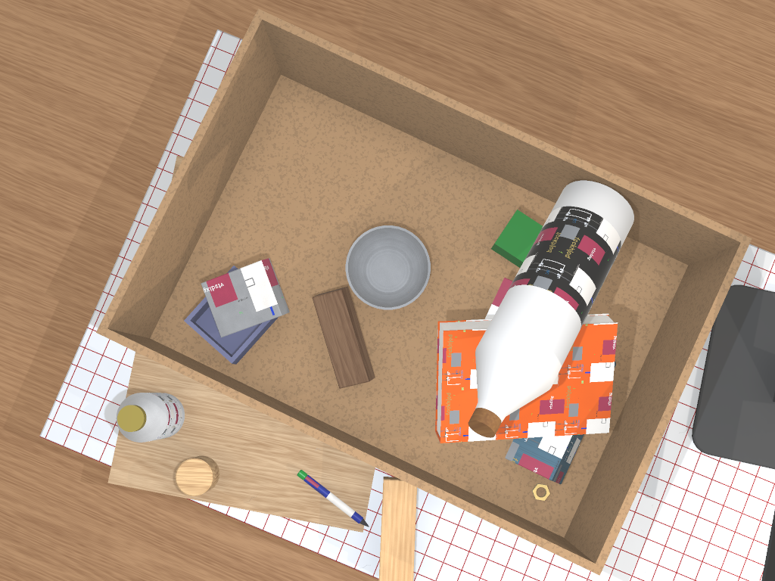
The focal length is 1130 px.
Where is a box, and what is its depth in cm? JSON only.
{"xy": [245, 297], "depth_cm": 137.4}
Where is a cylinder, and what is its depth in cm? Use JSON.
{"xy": [197, 475], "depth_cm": 136.7}
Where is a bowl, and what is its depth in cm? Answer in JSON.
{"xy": [387, 267], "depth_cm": 144.1}
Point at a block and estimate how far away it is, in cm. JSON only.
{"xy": [517, 238], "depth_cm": 139.6}
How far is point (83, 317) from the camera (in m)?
2.053
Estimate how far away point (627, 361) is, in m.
1.433
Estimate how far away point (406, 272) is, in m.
1.440
